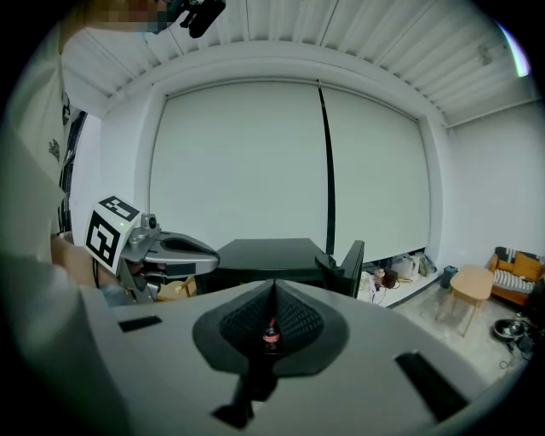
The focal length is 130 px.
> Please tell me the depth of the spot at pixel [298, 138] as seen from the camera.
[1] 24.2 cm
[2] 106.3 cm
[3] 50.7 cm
2
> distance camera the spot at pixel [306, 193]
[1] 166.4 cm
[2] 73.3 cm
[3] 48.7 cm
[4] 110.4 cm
4
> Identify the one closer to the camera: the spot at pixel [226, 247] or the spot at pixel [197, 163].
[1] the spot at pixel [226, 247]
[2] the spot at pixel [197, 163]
1
